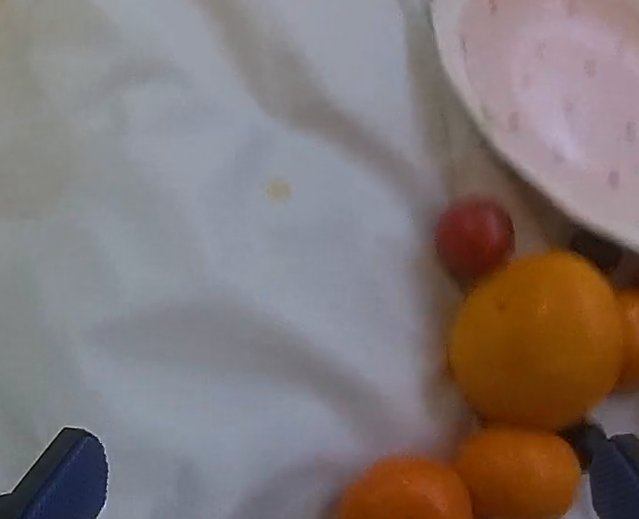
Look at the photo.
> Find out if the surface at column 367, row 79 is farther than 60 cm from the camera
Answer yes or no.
No.
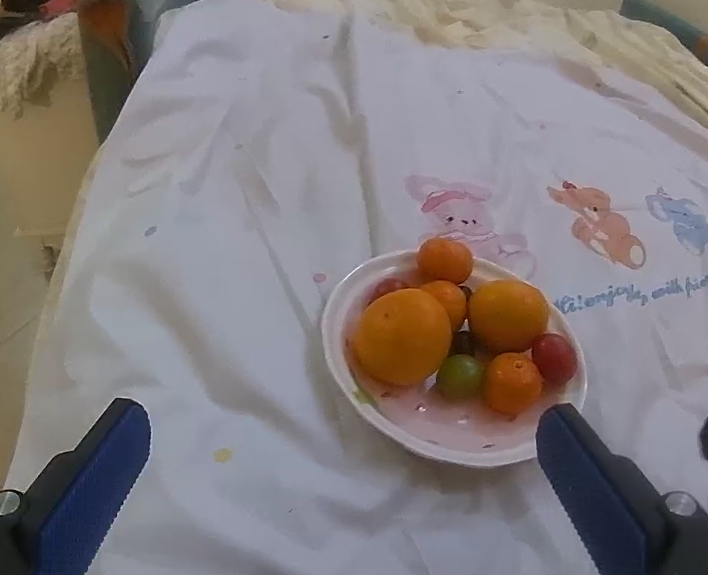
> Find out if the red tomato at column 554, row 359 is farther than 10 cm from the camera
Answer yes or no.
Yes.
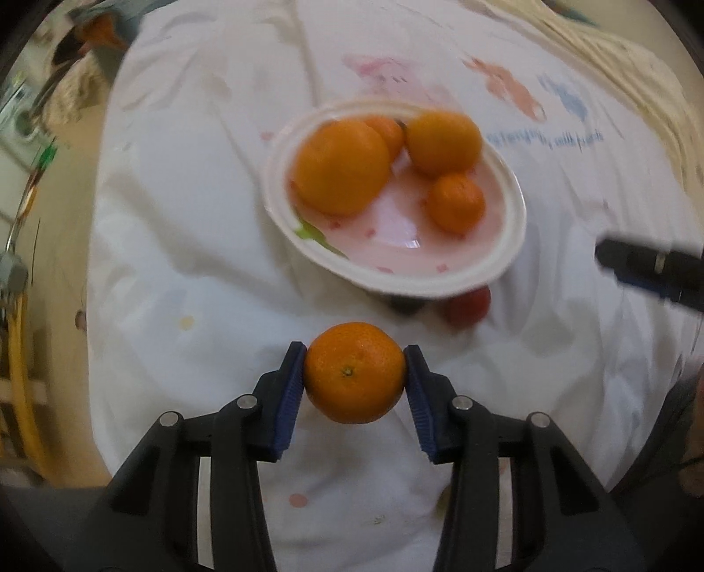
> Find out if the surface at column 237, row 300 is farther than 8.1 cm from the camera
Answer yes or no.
Yes.
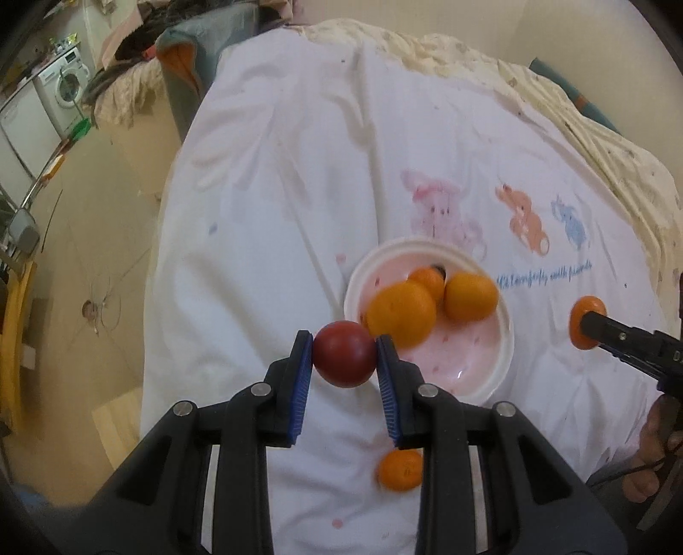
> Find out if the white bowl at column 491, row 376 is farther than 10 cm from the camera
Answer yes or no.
Yes.
